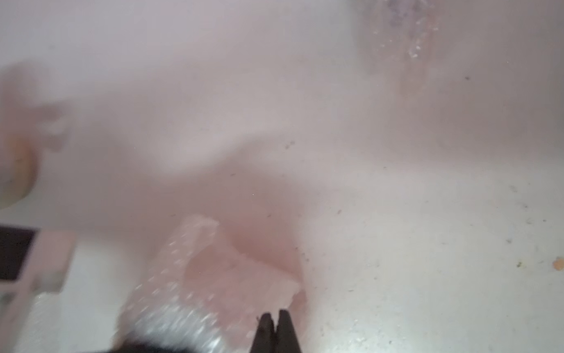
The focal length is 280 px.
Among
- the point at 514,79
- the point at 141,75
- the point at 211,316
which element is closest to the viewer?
the point at 211,316

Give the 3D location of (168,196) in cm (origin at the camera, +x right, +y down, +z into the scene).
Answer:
(-10.6, 1.7, 25.7)

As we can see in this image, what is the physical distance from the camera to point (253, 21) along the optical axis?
240mm

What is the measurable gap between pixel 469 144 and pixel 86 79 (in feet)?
1.204

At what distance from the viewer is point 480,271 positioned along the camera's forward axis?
0.183 m

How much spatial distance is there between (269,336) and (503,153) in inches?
7.46

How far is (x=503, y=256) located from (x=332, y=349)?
131mm

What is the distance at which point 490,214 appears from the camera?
7.18 inches

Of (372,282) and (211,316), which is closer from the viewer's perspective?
(211,316)

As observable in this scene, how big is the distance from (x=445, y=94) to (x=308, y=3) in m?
0.127

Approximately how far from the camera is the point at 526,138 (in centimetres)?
17.8

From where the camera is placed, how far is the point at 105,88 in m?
0.289

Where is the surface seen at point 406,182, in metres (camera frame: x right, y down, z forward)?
(0.089, 0.004, 0.198)

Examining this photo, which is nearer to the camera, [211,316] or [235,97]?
[211,316]

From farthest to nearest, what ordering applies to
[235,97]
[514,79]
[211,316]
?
1. [235,97]
2. [514,79]
3. [211,316]

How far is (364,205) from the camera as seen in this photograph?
8.09 inches

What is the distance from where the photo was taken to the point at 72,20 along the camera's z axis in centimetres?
31.1

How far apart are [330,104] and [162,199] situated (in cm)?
17.3

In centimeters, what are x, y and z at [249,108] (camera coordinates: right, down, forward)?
(-2.8, -5.4, 23.6)

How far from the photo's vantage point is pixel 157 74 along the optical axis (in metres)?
0.269

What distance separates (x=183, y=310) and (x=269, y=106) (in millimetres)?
153

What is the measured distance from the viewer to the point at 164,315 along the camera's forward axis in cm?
14.5

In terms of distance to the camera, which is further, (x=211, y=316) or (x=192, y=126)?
(x=192, y=126)
